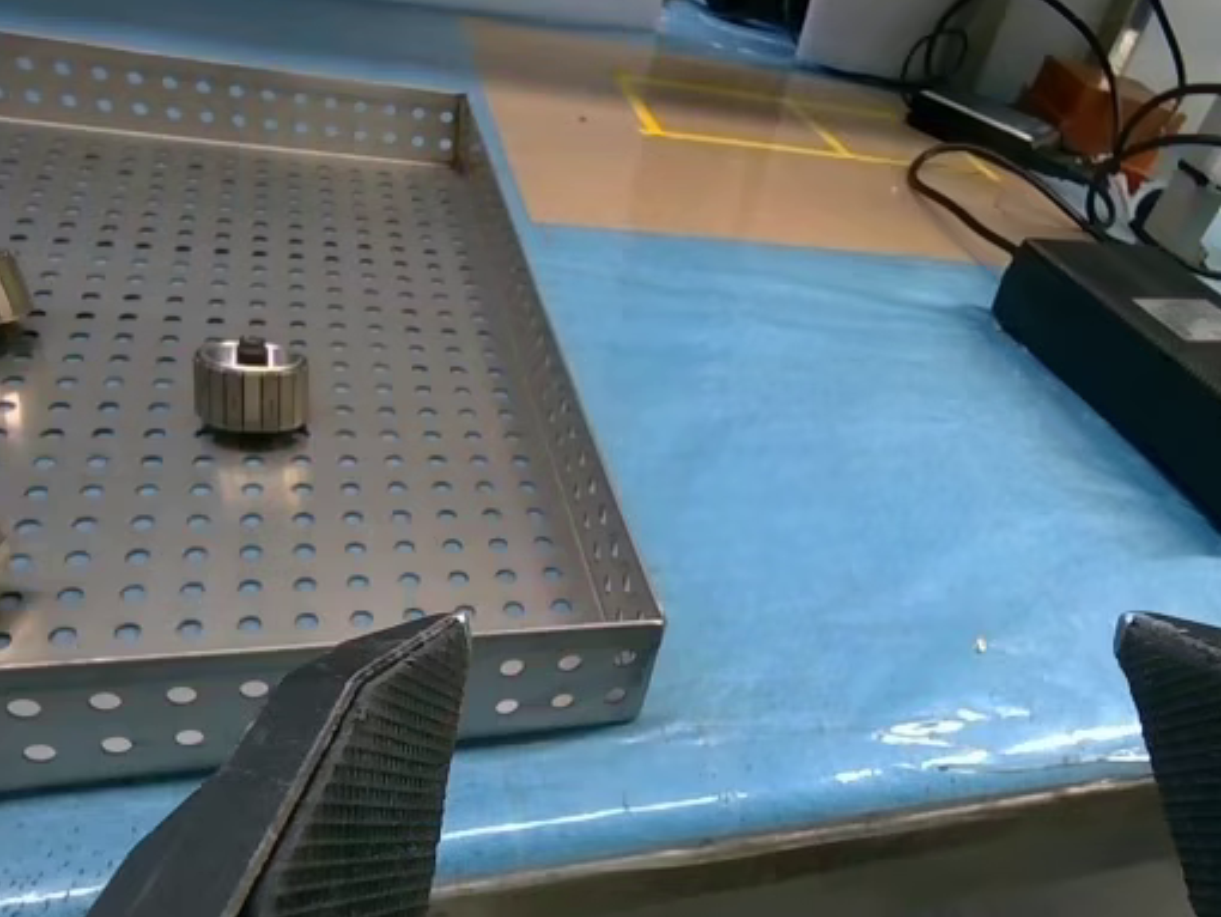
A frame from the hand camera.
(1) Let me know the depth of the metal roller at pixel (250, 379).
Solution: roughly 0.293 m
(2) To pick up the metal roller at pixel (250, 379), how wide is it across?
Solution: roughly 0.033 m
